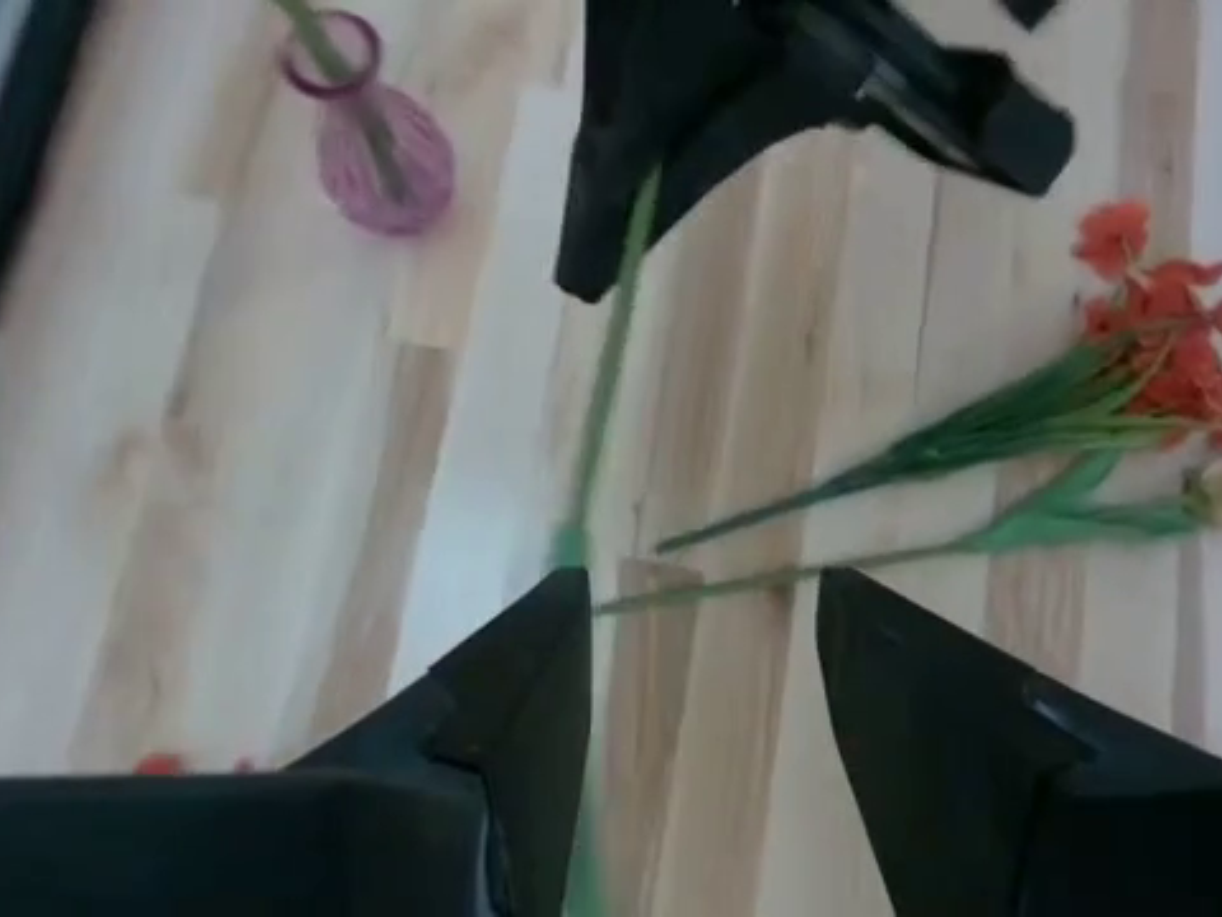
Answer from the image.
Which side of the pink vase, right or left in the camera view, faces away from the bloom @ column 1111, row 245?
Left.
Which direction, left or right as seen by the camera, moves the pink vase horizontally farther from the bloom?
Left.
